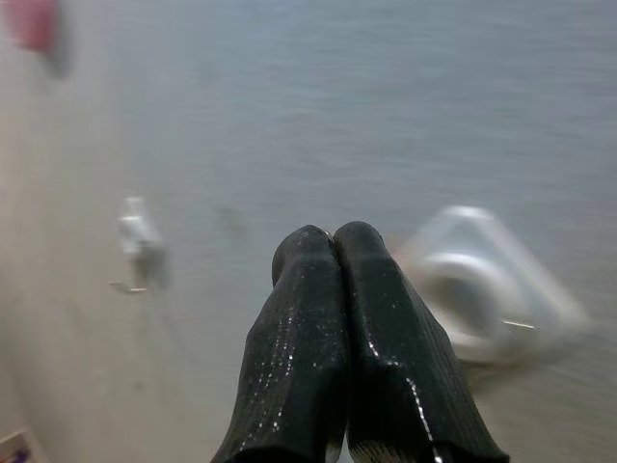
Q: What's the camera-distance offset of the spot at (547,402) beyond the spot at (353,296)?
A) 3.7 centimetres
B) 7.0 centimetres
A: A) 3.7 centimetres
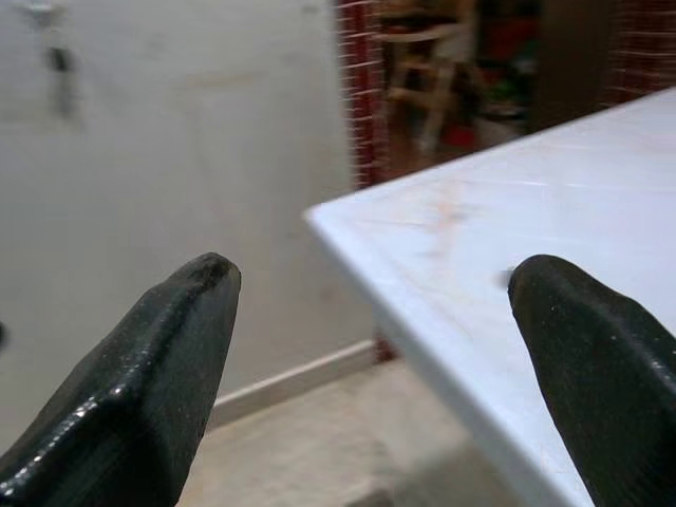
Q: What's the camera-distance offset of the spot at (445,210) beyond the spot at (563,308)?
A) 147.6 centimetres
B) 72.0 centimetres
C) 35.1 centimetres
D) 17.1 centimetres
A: C) 35.1 centimetres
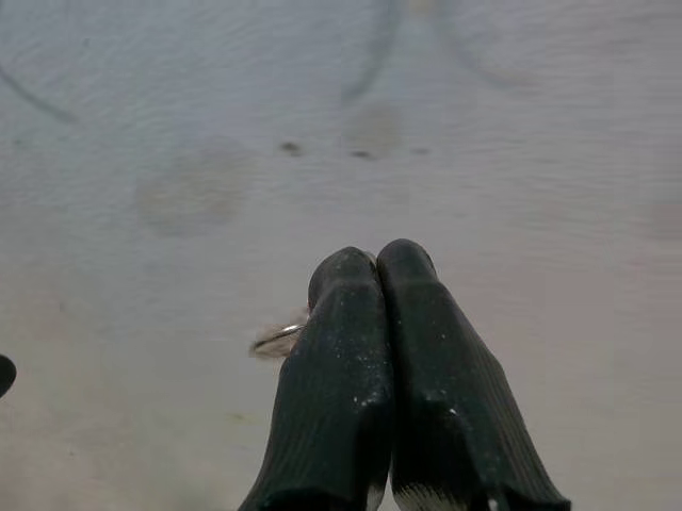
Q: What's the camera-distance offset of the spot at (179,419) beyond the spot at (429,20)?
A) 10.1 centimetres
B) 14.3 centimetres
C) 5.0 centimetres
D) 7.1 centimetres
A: B) 14.3 centimetres
